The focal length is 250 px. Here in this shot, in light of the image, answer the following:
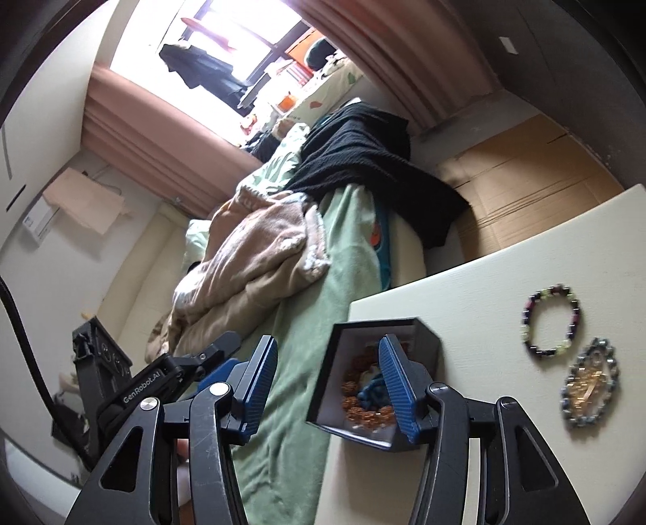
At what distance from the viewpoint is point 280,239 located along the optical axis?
1.643 feet

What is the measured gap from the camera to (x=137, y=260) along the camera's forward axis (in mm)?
1752

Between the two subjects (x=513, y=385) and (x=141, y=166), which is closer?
(x=513, y=385)

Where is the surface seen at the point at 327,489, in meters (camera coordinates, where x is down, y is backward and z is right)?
(0.242, -0.209, 0.001)

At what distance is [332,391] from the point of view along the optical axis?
24.8cm

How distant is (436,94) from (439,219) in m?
0.883

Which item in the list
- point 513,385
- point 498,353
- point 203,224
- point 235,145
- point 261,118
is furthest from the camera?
point 261,118

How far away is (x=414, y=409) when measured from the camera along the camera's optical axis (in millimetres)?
66

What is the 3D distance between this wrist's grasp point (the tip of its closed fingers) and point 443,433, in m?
0.083

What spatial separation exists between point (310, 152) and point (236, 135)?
152.5 cm

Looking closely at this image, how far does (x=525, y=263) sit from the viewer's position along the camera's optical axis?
189 mm

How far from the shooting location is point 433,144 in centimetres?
115.9

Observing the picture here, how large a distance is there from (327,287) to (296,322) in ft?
0.271

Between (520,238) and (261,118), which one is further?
(261,118)

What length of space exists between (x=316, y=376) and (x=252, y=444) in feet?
0.604

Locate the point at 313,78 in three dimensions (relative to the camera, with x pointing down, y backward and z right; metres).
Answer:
(-1.477, -1.411, -0.099)

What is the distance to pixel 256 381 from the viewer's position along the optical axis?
82 millimetres

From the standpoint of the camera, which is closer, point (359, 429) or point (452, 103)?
point (359, 429)

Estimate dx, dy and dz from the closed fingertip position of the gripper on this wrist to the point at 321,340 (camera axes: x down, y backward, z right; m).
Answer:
(0.056, -0.232, -0.009)

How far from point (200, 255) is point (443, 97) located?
5.101ft

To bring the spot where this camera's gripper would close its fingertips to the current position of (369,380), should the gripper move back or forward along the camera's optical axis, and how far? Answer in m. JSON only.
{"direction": "forward", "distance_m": 0.113}

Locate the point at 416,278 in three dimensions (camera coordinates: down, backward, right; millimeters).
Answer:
(2, -622, 235)

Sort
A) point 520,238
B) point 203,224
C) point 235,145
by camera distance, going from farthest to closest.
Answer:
point 235,145 > point 203,224 > point 520,238

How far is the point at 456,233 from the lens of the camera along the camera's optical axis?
80.5 cm

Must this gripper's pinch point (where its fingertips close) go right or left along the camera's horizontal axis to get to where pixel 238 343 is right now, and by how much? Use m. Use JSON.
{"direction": "left", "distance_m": 0.074}

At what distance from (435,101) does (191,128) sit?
161.9 cm

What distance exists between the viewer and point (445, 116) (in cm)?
109.9
